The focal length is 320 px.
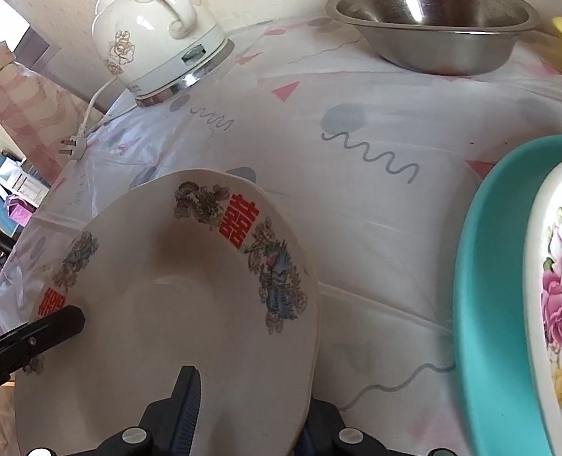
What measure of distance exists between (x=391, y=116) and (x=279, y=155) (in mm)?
77

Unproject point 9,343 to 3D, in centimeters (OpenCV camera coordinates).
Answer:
(-14.2, 5.4, 11.5)

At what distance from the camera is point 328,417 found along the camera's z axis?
0.081 metres

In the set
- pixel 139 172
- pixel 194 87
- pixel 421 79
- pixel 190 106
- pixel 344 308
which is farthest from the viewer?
pixel 194 87

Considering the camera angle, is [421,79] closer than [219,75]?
Yes

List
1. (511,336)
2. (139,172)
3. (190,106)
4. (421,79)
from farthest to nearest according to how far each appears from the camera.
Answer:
1. (190,106)
2. (139,172)
3. (421,79)
4. (511,336)

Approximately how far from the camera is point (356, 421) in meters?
0.100

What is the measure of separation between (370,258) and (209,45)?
0.338 metres

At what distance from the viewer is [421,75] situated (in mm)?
203

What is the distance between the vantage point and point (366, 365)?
0.367 feet

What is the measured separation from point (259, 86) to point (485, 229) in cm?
22.6

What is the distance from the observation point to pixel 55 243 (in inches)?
10.97

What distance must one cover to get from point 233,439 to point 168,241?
0.116 metres

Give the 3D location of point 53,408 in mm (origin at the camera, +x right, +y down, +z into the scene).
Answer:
(-135, 102, 131)

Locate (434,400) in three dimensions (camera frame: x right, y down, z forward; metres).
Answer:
(0.058, 0.058, 0.094)

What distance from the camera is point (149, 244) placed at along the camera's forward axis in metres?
0.179

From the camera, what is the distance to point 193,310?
15.2 centimetres

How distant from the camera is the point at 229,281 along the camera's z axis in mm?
145

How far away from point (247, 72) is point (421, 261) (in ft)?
0.854

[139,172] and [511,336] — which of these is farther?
[139,172]

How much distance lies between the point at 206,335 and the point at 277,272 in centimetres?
5.0

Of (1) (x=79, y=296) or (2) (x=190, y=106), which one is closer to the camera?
(1) (x=79, y=296)

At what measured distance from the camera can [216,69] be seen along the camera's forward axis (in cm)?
34.6
